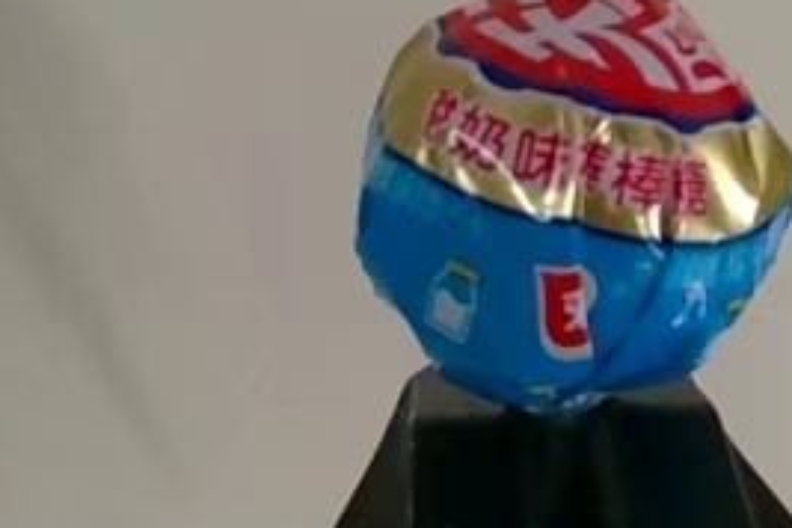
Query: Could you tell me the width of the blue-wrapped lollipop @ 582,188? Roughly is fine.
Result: 3cm
